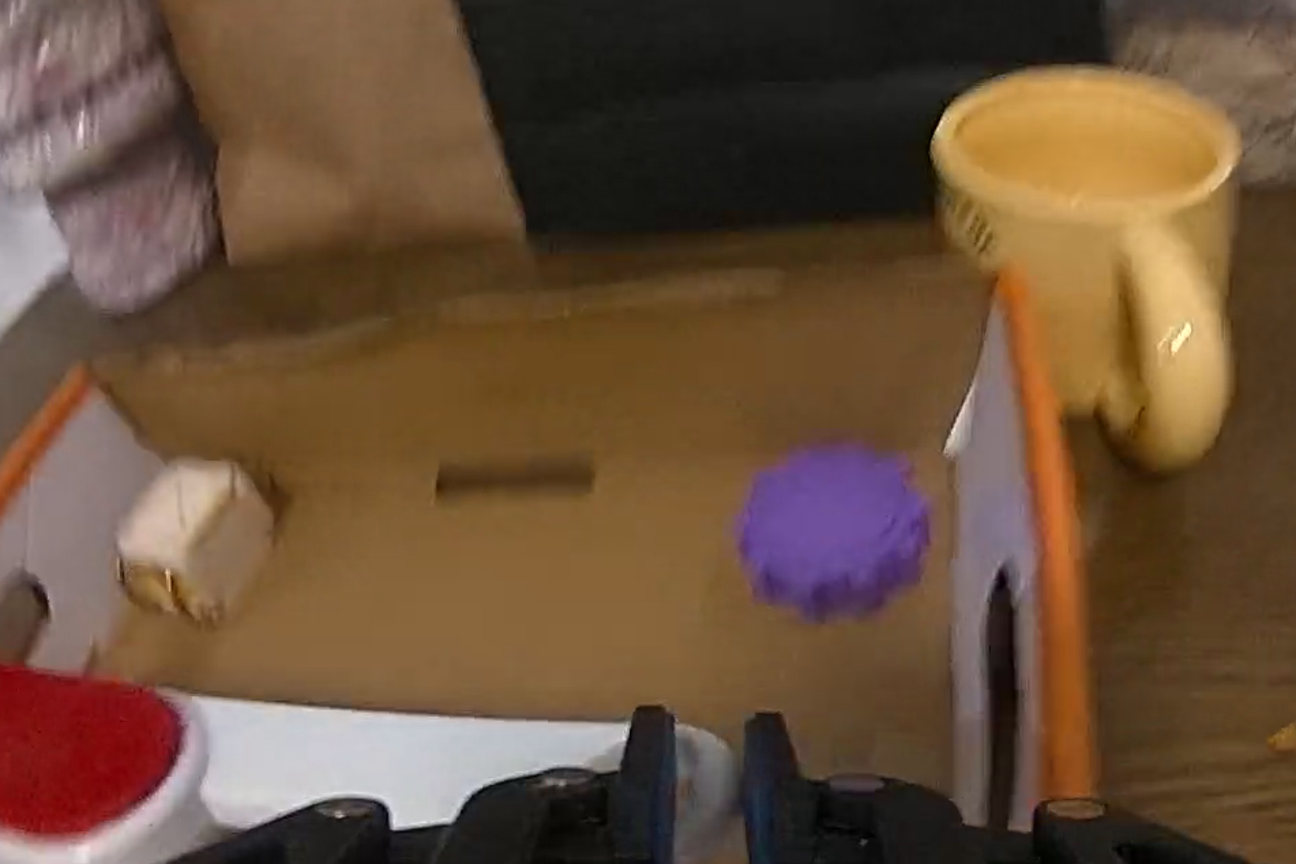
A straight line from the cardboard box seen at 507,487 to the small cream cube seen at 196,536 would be 10.8 centimeters long.
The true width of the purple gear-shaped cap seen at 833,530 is 5.3 centimeters.
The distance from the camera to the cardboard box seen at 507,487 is 33.5 centimeters.
